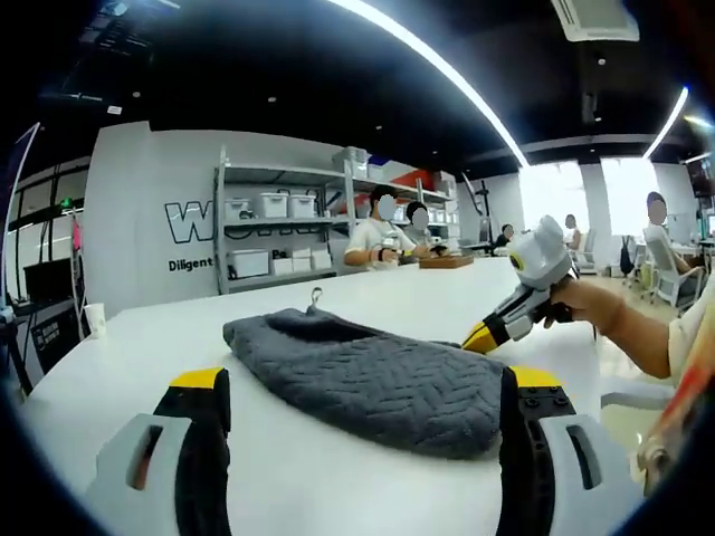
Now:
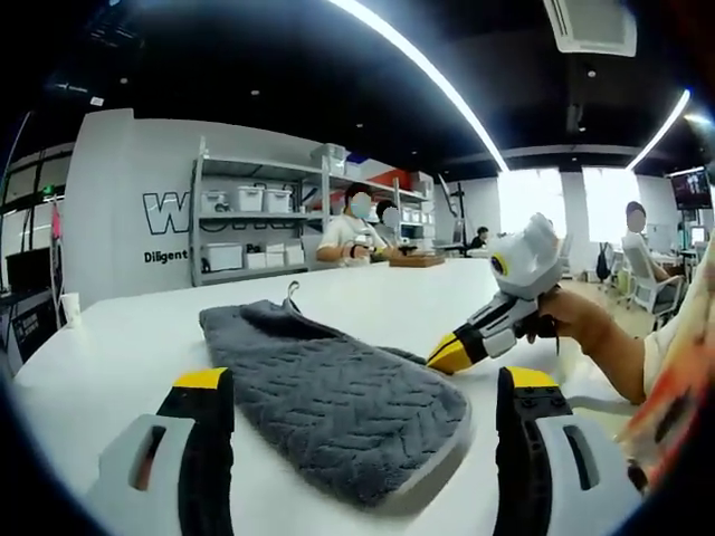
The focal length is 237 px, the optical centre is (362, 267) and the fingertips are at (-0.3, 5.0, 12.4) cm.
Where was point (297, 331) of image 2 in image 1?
[339, 334]
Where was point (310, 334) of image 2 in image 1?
[351, 336]
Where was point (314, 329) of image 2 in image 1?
[356, 331]
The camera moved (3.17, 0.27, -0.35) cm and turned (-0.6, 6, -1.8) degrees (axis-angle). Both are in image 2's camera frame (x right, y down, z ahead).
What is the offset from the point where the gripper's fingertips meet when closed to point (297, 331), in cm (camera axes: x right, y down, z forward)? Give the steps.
Same point in image 1: (339, 334)
Lens distortion: too large to triangulate
Estimated depth ≈ 29.7 cm
Right of the camera ≈ -8.5 cm
Down from the camera ≈ 8.4 cm
Offset = (right, down, depth) - fingertips = (-8.5, 8.4, 29.7) - (-0.3, 5.0, 12.4) = (-8.2, 3.4, 17.3) cm
Would closing now pinch that exact spot? no
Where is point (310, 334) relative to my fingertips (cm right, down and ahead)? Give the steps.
Same point in image 1: (351, 336)
Lens distortion: too large to triangulate
Estimated depth ≈ 29.5 cm
Right of the camera ≈ -6.8 cm
Down from the camera ≈ 8.7 cm
Offset = (right, down, depth) - fingertips = (-6.8, 8.7, 29.5) - (-0.3, 5.0, 12.4) = (-6.5, 3.7, 17.1) cm
Would closing now pinch that exact spot? no
